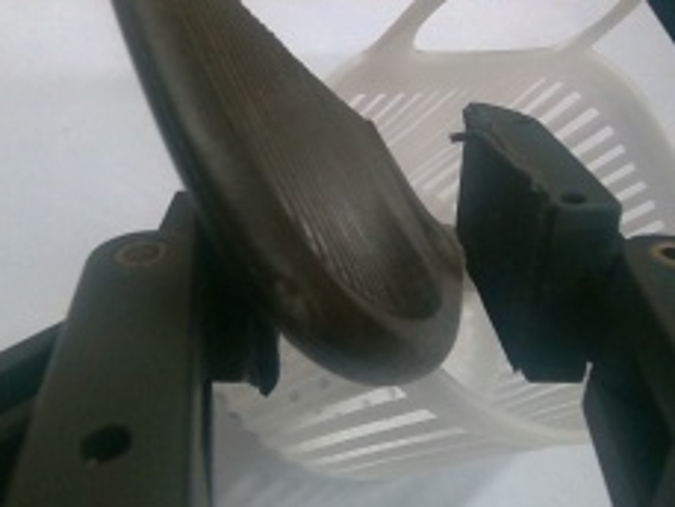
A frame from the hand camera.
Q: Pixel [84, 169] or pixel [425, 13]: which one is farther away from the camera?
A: Pixel [84, 169]
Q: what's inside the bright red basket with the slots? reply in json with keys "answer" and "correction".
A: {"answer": null, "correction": "the slotted basket is white, not bright red"}
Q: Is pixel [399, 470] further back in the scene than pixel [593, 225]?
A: Yes
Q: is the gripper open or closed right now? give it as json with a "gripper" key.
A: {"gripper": "open"}
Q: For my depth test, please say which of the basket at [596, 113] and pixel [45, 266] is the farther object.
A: The basket at [596, 113]
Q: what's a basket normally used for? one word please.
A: storage
